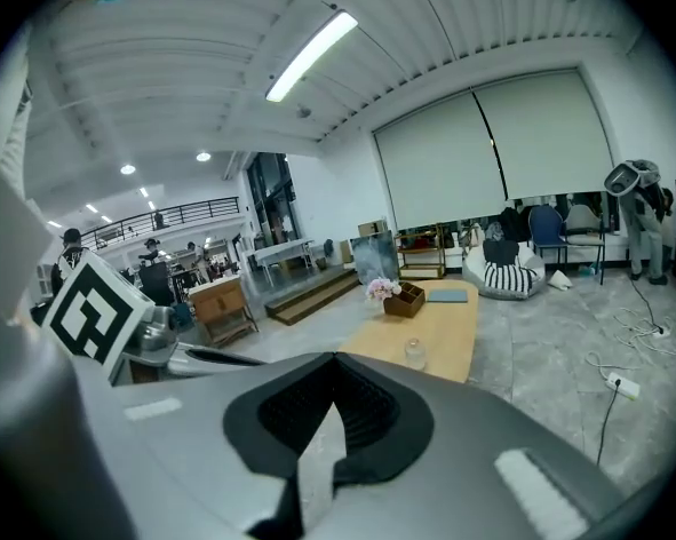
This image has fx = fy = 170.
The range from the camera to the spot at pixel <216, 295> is 166.9 centimeters.
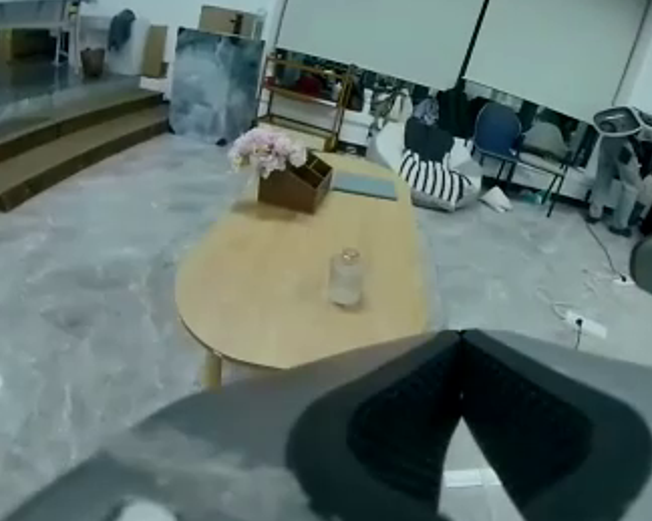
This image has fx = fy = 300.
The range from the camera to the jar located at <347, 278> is 55.1 centimeters.
